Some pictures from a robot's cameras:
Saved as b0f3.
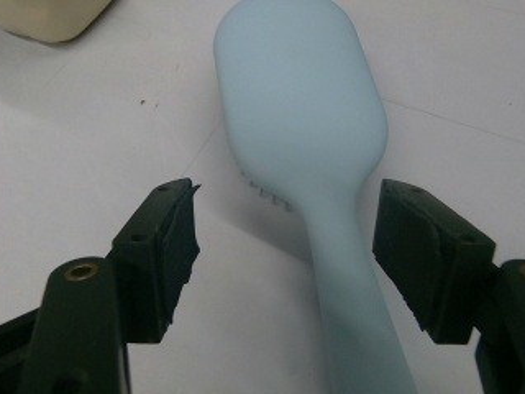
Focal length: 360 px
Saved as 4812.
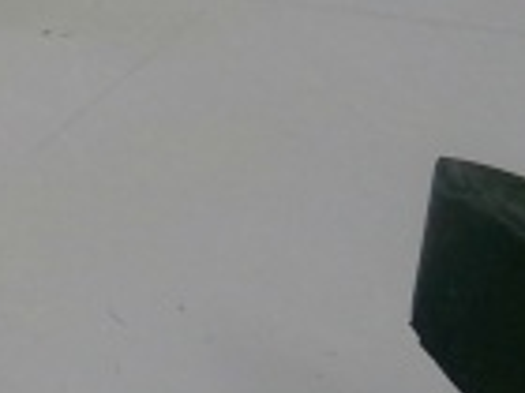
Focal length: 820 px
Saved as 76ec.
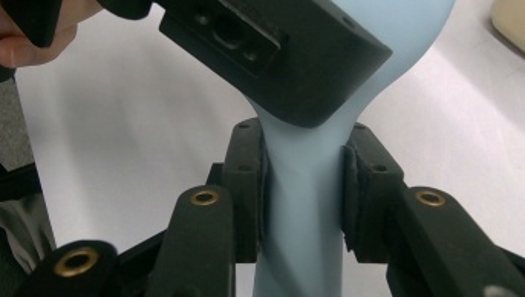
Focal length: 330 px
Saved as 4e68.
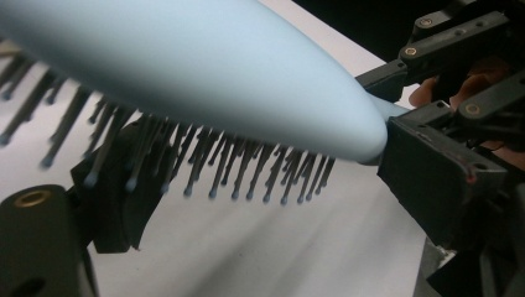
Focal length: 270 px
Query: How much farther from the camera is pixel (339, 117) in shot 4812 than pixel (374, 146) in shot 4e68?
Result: 0.18 meters
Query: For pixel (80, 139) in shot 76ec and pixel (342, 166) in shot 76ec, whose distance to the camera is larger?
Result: pixel (80, 139) in shot 76ec
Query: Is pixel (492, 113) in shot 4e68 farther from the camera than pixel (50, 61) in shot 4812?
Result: no
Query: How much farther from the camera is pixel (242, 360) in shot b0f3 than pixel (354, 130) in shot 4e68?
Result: 0.07 meters
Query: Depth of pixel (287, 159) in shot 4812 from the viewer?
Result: 0.25 meters
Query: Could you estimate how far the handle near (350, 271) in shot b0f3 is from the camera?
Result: 0.11 meters
